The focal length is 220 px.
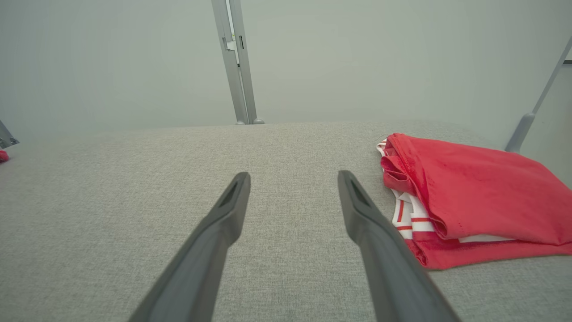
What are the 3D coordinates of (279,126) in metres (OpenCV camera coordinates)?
(-0.010, -0.067, 0.441)

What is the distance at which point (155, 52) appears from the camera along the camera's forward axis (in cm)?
66.6

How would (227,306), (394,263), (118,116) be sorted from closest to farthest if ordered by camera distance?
(394,263) < (227,306) < (118,116)

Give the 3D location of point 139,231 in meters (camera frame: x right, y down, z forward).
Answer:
(-0.152, 0.075, 0.227)

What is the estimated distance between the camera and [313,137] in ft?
1.254

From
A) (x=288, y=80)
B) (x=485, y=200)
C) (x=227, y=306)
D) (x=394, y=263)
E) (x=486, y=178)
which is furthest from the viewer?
(x=288, y=80)

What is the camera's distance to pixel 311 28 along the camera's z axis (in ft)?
2.036

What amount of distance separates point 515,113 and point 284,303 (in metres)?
0.982

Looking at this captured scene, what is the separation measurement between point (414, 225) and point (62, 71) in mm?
1066

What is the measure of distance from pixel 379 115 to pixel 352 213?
74.7 centimetres

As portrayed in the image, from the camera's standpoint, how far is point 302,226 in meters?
0.223

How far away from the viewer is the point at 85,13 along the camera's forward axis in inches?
24.06

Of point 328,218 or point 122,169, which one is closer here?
point 328,218

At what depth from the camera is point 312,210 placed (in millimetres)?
238

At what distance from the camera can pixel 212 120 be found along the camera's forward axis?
78.4 cm

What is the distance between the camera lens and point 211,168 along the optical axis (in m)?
0.311

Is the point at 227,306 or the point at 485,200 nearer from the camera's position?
the point at 227,306

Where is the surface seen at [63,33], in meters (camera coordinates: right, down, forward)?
(-0.685, -0.392, 0.641)

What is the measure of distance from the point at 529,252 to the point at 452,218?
8.5 cm

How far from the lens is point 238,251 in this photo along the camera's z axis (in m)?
0.204

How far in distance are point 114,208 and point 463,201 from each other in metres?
0.374

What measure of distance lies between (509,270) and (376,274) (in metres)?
0.211
